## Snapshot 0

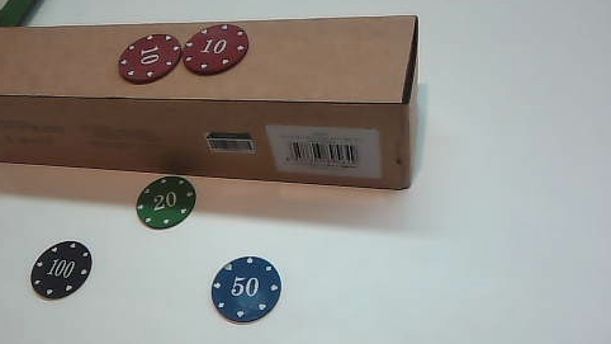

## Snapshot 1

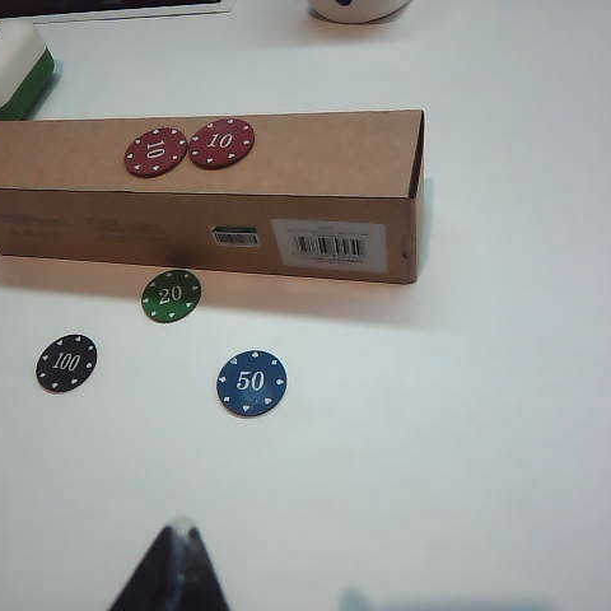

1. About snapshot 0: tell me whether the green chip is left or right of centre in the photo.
Left
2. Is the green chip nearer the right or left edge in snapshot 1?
Left
